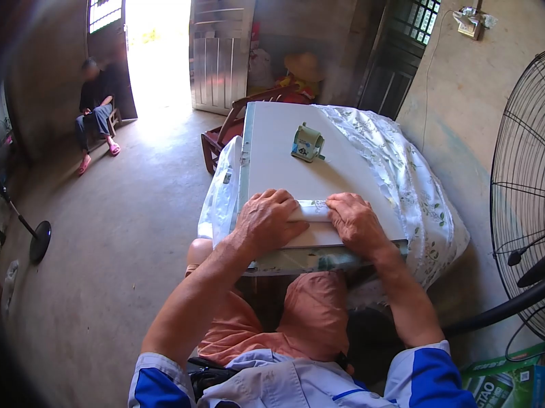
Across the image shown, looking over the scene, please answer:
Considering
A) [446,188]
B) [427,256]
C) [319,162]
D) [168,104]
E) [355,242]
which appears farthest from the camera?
[168,104]

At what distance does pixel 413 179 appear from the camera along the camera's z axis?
455 mm

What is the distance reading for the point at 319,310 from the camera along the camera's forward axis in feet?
1.590

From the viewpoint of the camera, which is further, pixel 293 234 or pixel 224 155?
pixel 224 155

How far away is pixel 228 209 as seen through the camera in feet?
1.750

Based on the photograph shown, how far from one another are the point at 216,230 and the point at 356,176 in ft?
1.335

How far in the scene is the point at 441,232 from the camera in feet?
1.230

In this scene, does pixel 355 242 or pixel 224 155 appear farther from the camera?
pixel 224 155

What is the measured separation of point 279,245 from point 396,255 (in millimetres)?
206

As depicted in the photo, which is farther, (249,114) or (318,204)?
(249,114)

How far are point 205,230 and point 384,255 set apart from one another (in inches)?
21.15

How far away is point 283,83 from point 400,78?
40.92 inches

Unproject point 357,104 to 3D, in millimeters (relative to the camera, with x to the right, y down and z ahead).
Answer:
(726, -896, 1594)

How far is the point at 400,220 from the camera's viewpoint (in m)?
0.405

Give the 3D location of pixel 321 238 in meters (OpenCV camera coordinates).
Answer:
(0.091, 0.064, 0.378)

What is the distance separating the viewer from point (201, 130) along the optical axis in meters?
1.660

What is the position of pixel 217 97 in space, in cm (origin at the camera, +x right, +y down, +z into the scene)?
(-51.5, -94.0, 165.3)

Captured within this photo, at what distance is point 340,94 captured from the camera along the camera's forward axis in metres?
1.603

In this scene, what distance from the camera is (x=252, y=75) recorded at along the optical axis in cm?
143.4

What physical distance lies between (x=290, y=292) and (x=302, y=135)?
1.523ft

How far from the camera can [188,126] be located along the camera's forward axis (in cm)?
167.5

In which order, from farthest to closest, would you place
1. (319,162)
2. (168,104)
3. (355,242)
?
(168,104) → (319,162) → (355,242)

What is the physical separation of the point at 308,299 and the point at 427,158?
27.63 inches
